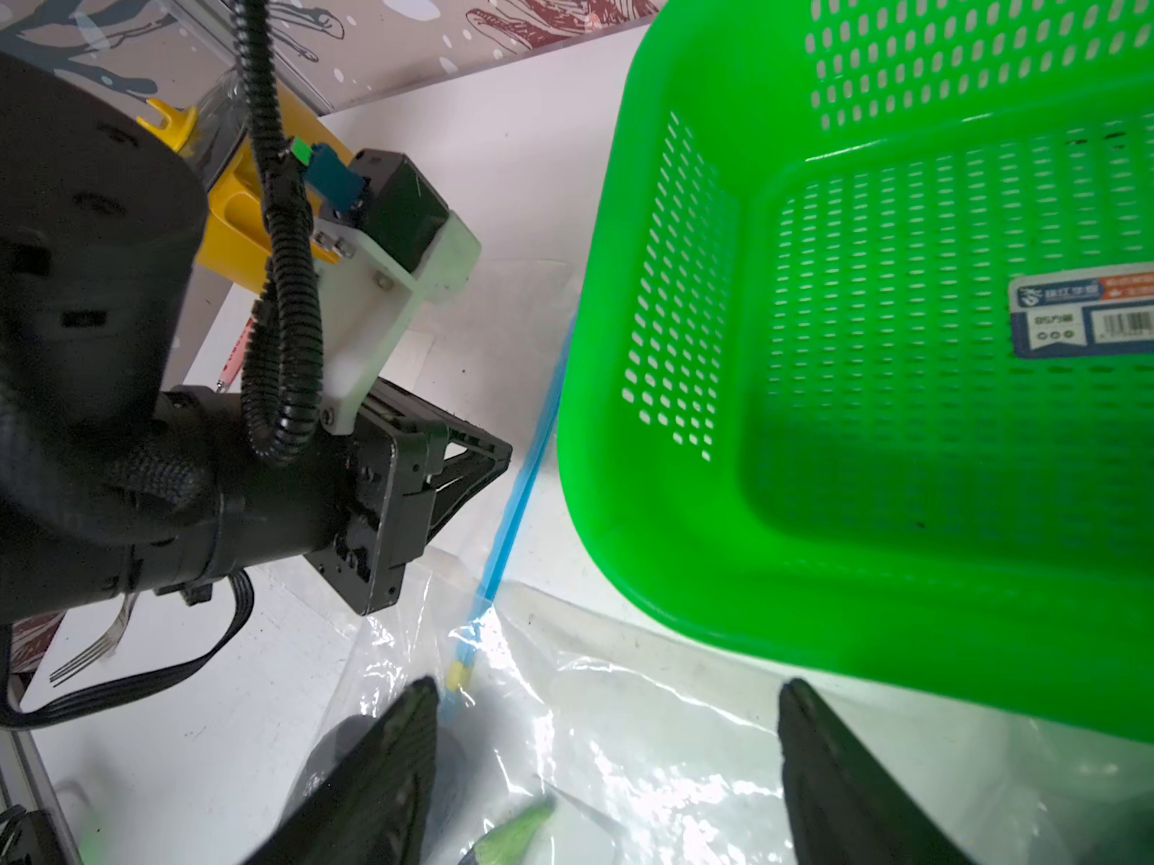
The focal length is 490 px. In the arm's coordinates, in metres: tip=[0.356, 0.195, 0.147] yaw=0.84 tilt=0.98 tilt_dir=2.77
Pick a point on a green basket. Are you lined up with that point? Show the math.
Green basket: at (868, 497)
Where the gripper would land if lowered vertically: (757, 685)
Offset right in the picture ≈ 0.055 m
Offset up in the picture ≈ 0.068 m
Picture right, in the arm's axes = (cos(yaw), sin(yaw)) = (cos(0.84), sin(0.84)) = (0.667, 0.745)
Picture up, in the arm's axes = (-sin(yaw), cos(yaw)) = (-0.745, 0.667)
Move = offset right × picture right + offset up × picture up = 0.055 × (0.667, 0.745) + 0.068 × (-0.745, 0.667) = (-0.014, 0.086) m
Target = tip + move = (0.356, 0.195) + (-0.014, 0.086) = (0.342, 0.281) m
Length of the move = √((-0.014)² + 0.086²) = 0.087 m
Lined up (within 0.02 m)? 0.087 ≥ 0.02, so no
